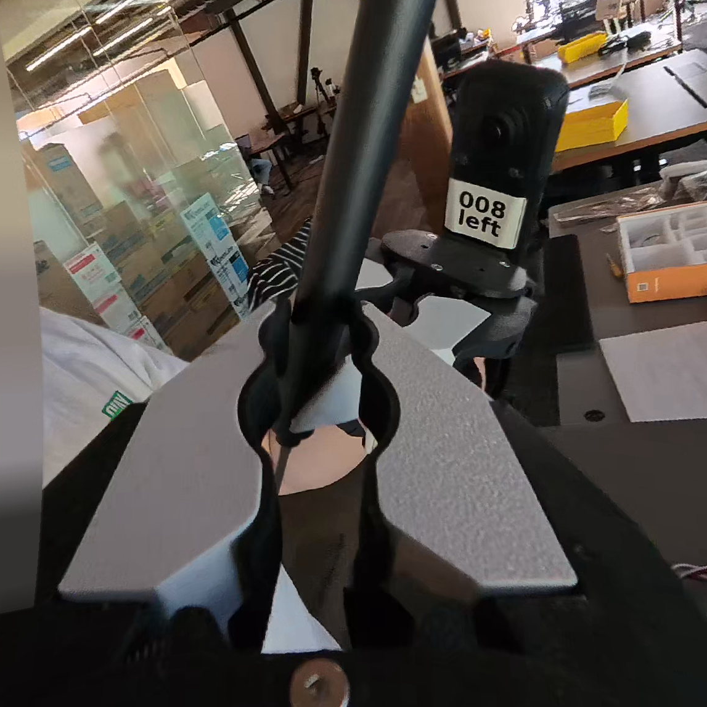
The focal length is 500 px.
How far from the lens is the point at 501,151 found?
22.2cm

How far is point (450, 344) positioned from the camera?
7.09 inches

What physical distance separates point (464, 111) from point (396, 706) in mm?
227

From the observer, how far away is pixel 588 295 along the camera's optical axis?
4.422 ft

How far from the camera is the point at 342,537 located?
64.4 cm

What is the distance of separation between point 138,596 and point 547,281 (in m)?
1.527

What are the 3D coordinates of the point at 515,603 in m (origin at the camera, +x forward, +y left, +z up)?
(0.064, -0.020, -0.031)

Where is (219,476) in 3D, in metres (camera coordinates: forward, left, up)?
(0.079, 0.022, -0.020)

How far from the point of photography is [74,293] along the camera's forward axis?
238.1cm

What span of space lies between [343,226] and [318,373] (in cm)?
4.5

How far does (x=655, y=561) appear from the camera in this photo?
69mm

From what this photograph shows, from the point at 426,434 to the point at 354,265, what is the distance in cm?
6.0

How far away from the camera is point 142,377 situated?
1.404 feet

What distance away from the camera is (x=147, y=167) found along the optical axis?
2905mm

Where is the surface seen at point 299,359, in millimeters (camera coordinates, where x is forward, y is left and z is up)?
(143, 16, -1)

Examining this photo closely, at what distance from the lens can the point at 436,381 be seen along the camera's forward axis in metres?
0.101

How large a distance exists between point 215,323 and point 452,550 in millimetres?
3356
